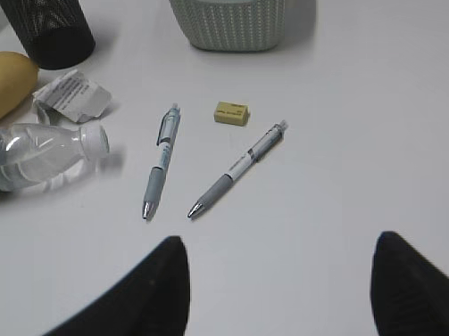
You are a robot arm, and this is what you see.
Prompt: What is the distance that the fingertips are from the bottle seen at 37,152? Roughly is fine.
Response: Approximately 0.35 meters.

Prompt: From the hand camera, give the basket seen at 224,15's vertical offset from the gripper centerline. Roughly is fine.
Response: Looks like 0.03 meters up.

Prompt: How far must the fingertips go to be at the eraser seen at 232,113? Roughly is fine.
Response: Looks like 0.36 meters.

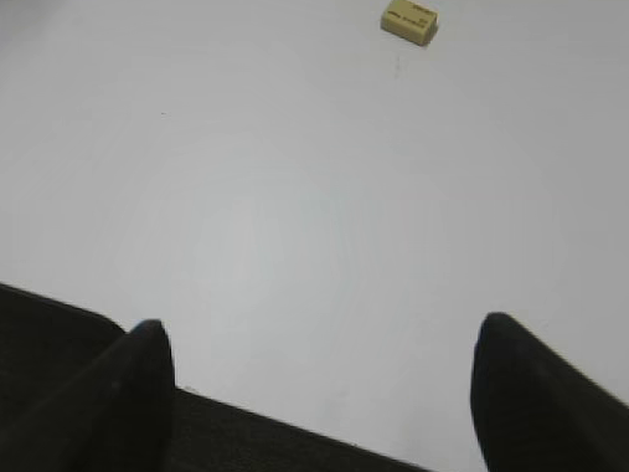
Prompt: What is the distance that the fingertips are from the yellow eraser seen at 408,20? Roughly is fine.
Response: Approximately 0.32 meters.

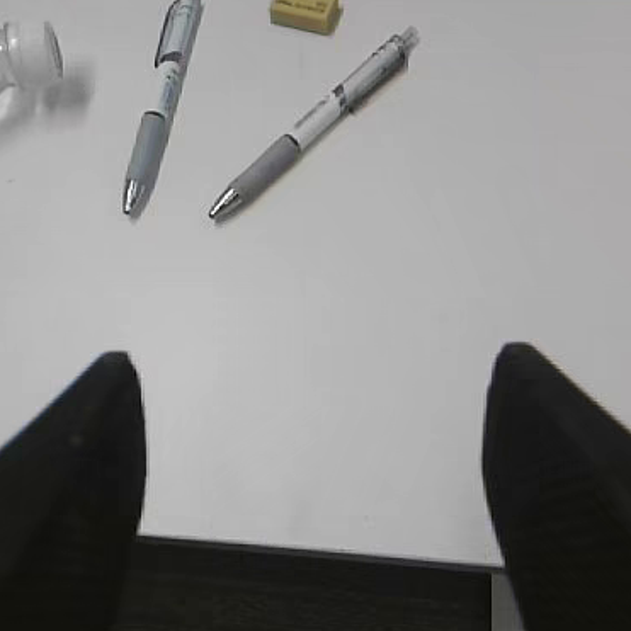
Prompt: What is the distance that the fingertips are from the eraser seen at 305,7? Roughly is fine.
Response: Approximately 0.34 meters.

